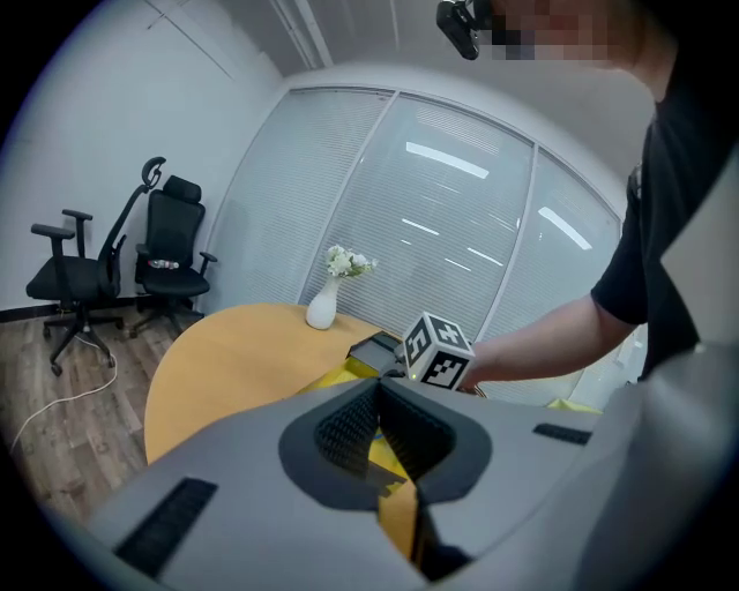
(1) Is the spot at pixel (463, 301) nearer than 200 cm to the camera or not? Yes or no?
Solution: yes
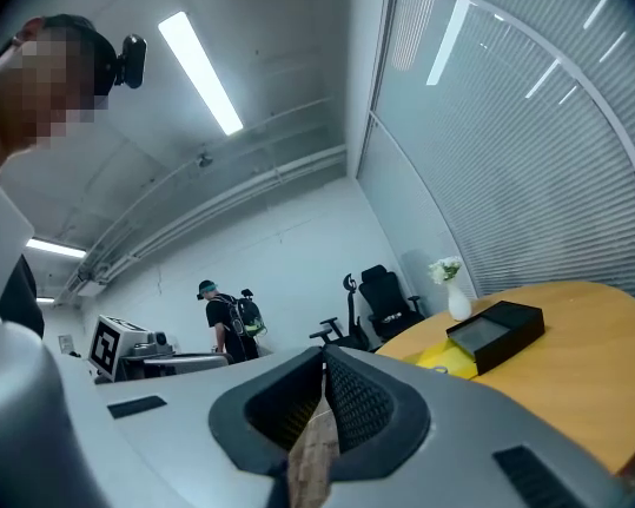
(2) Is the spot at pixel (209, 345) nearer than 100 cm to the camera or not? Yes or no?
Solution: no
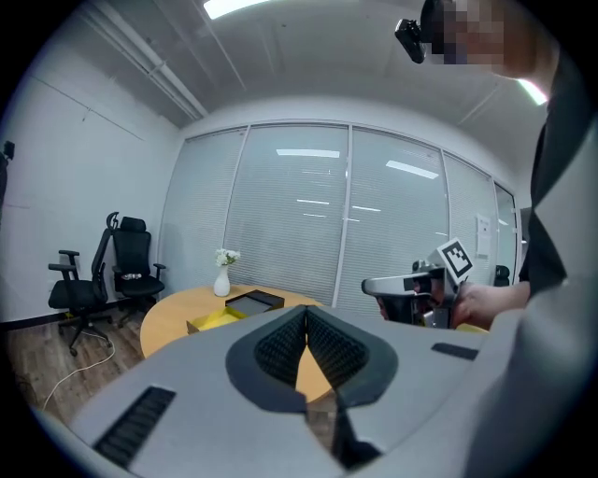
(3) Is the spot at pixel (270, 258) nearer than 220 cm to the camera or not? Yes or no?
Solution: yes
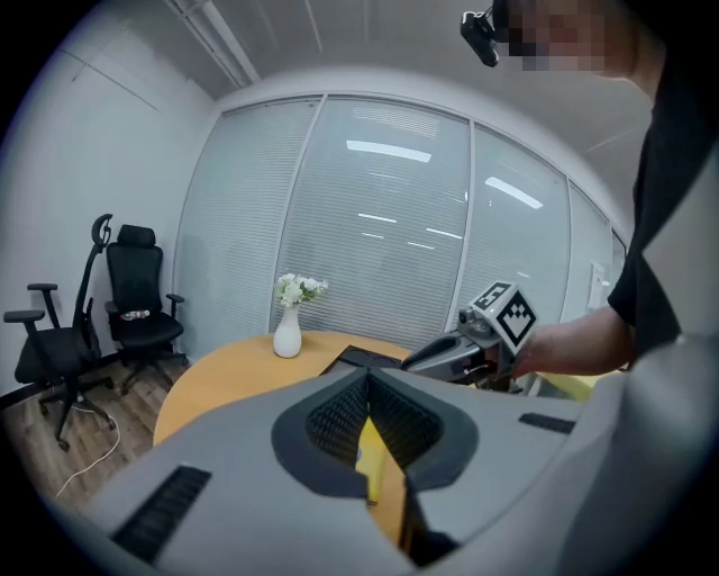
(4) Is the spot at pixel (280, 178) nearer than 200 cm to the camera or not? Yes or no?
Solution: yes
